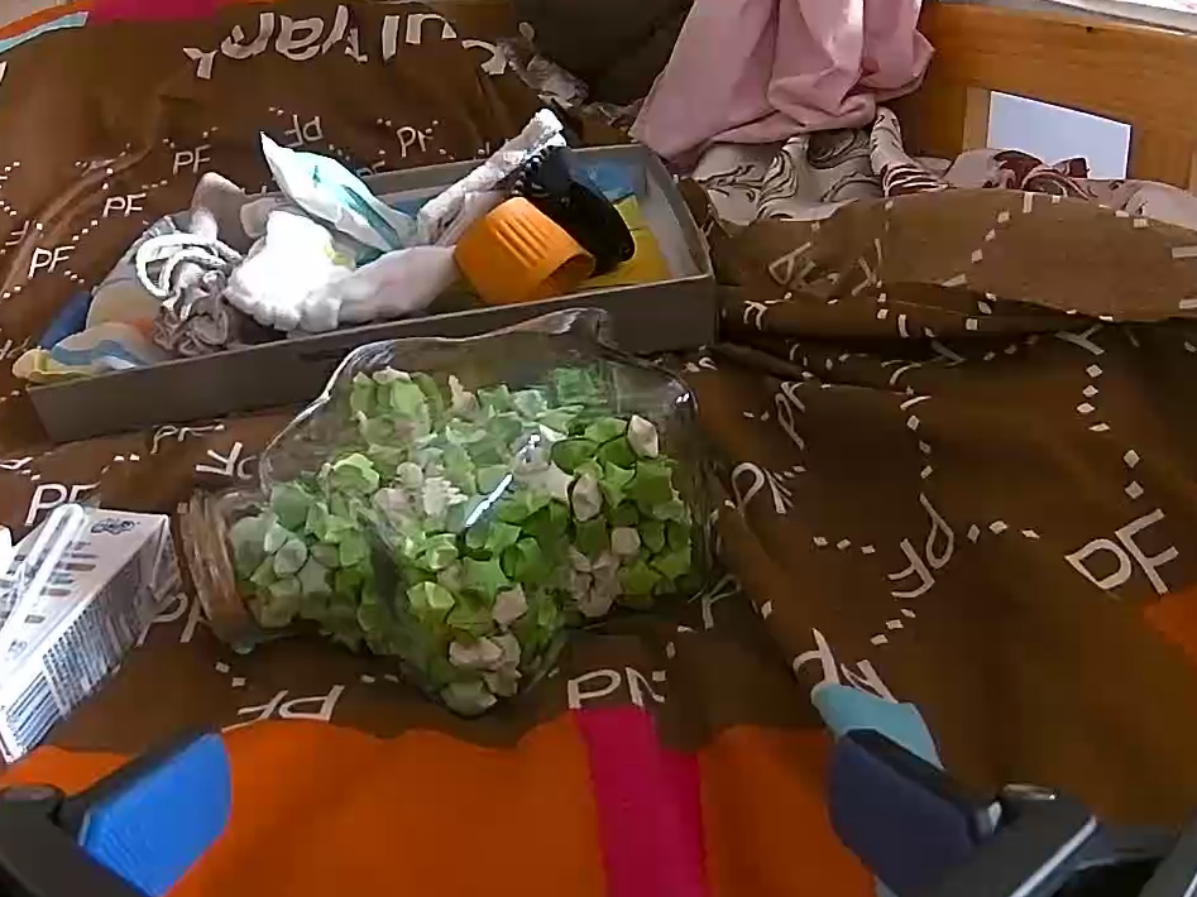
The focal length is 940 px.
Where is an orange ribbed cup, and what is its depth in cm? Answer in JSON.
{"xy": [513, 257], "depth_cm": 41.1}
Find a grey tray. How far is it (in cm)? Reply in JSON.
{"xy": [675, 313], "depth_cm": 42.2}
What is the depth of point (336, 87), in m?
0.71
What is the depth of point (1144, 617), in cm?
19.4
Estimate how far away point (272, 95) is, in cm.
70.8
